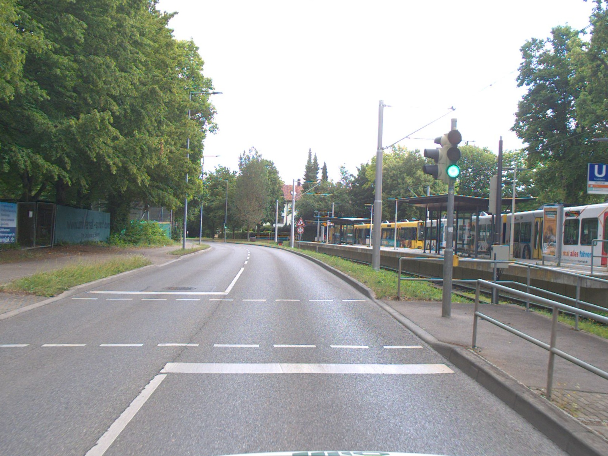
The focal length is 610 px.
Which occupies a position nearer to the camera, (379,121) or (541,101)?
(379,121)

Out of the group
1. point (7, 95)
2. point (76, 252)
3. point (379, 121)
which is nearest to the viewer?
point (7, 95)

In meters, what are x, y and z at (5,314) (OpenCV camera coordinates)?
(-5.14, 1.42, 10.62)

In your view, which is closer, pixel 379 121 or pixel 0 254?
pixel 0 254

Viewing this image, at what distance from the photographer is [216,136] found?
151ft

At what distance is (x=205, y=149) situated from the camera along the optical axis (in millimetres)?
45174

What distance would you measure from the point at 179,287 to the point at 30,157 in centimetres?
659

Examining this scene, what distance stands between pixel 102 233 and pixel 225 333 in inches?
1243

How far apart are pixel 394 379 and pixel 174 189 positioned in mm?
27948

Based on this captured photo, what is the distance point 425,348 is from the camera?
8.21 metres

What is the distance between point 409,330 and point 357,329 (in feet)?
2.69

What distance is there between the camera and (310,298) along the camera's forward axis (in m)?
13.9

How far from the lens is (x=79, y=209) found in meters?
36.6

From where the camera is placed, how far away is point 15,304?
11.8 metres

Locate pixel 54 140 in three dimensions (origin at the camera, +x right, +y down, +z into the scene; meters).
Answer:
(-7.82, -2.61, 19.33)

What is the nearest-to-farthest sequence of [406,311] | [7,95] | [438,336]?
1. [438,336]
2. [406,311]
3. [7,95]

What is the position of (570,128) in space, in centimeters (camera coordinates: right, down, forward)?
(1950, -693, 4466)

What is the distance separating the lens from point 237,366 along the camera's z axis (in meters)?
7.03

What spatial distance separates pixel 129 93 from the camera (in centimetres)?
2289

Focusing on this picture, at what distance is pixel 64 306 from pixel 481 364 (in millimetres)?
8726

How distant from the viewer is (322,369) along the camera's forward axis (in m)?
6.93

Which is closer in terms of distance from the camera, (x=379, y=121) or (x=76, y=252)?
(x=379, y=121)

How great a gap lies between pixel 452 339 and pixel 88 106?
18270mm
